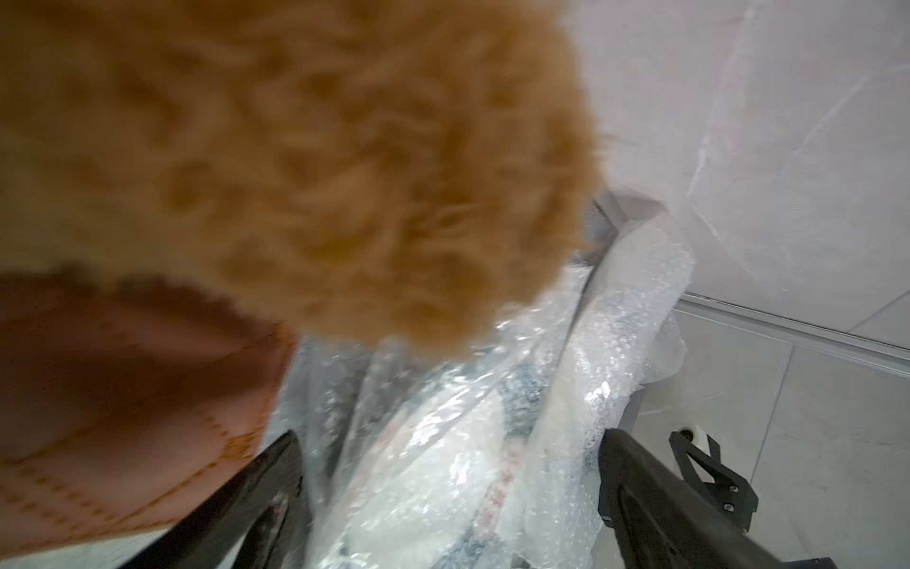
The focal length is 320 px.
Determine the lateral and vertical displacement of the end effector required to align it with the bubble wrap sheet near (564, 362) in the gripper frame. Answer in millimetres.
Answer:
right by 96 and down by 97
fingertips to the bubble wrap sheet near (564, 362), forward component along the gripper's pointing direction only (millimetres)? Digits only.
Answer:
152
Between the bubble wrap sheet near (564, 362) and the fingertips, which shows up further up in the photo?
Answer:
the bubble wrap sheet near (564, 362)
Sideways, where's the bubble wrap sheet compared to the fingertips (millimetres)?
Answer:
right by 96
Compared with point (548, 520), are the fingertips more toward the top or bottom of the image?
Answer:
top
